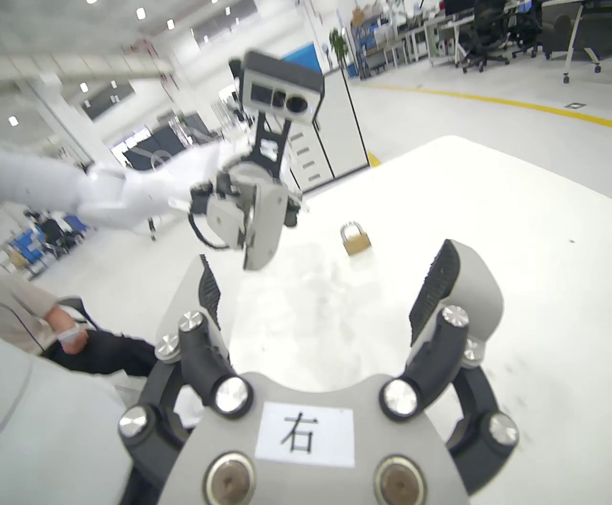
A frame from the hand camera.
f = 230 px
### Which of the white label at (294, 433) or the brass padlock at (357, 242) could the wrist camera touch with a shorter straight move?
the white label

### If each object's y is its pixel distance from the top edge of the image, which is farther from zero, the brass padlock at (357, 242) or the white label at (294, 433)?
the white label

